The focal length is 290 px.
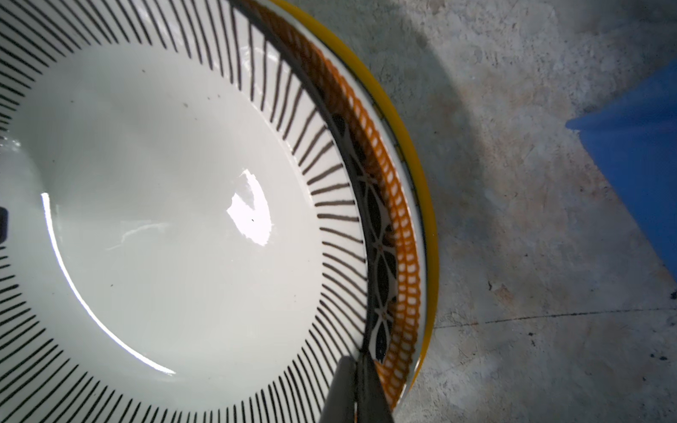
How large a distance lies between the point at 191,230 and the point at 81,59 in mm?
72

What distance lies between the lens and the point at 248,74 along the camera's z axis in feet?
0.32

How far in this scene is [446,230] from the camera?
129 mm

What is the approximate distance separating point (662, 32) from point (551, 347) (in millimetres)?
121

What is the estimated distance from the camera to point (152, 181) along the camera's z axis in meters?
0.13

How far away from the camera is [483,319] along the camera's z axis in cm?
13.1

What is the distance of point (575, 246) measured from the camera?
0.376ft

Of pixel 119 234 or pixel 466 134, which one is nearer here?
pixel 466 134

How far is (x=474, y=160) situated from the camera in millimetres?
121

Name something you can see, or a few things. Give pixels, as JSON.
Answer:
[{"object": "geometric plate", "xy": [377, 240]}]

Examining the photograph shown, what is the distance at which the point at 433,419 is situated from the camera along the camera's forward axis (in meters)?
0.15

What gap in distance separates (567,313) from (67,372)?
23.6cm

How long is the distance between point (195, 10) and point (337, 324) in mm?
108

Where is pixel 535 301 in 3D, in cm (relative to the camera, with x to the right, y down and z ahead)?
(8.7, 3.7, 12.3)

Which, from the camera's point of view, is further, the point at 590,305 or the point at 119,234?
the point at 119,234

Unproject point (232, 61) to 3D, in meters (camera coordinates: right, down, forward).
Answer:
(-0.035, -0.047, 0.097)

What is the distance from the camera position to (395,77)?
0.12 meters
